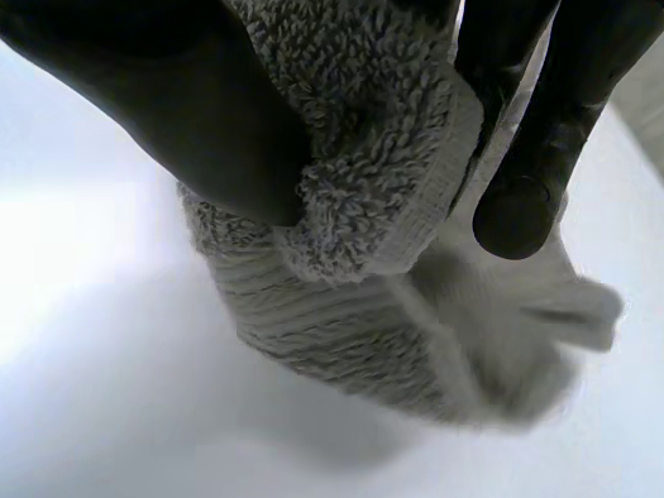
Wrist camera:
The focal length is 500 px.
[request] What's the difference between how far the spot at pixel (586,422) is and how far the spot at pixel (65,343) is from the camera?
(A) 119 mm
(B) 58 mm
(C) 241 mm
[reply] (A) 119 mm
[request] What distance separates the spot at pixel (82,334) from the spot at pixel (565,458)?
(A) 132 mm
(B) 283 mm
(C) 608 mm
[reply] (B) 283 mm
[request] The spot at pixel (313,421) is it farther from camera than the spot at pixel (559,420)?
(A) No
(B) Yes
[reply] (A) No
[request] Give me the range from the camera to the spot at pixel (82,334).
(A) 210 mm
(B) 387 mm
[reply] (A) 210 mm
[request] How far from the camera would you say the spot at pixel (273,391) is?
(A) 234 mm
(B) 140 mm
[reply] (A) 234 mm
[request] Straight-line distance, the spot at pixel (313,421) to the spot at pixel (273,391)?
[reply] 24 mm.
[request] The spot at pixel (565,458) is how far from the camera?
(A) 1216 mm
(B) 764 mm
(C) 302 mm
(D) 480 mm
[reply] (C) 302 mm
